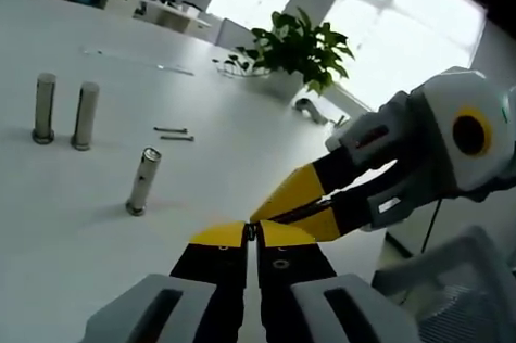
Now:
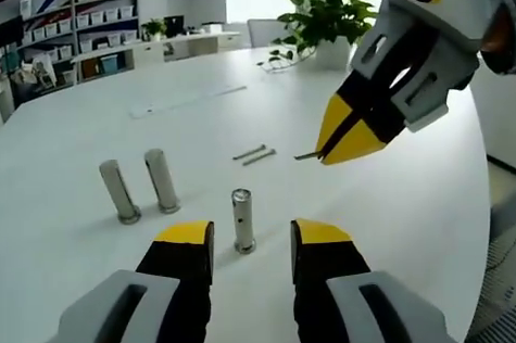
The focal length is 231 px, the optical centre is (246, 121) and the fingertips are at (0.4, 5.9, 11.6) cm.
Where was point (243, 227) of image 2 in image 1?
[142, 186]
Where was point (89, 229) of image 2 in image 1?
[3, 133]
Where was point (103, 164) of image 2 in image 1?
[43, 75]
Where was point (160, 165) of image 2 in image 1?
[91, 101]
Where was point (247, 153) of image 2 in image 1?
[168, 129]
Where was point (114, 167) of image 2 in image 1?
[51, 82]
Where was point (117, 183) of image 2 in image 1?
[47, 100]
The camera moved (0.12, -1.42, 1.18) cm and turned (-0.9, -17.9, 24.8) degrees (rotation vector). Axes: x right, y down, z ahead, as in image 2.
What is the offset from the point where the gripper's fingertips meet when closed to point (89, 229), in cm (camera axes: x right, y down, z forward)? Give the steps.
Match in image 1: (3, 133)
Lens distortion: too large to triangulate
Estimated depth ≈ 17.5 cm
Right of the camera ≈ -16.0 cm
Down from the camera ≈ 11.0 cm
Offset = (right, down, depth) - fingertips = (-16.0, 11.0, 17.5) - (0.4, 5.9, 11.6) = (-16.4, 5.1, 5.9) cm
Between the fingers? no
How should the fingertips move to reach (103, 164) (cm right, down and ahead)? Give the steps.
Match in image 1: (43, 75)
Lens distortion: too large to triangulate
Estimated depth ≈ 17.5 cm
Right of the camera ≈ -12.8 cm
Down from the camera ≈ 3.8 cm
Offset = (right, down, depth) - fingertips = (-12.8, 3.8, 17.5) - (0.4, 5.9, 11.6) = (-13.2, -2.1, 5.9) cm
Between the fingers? no
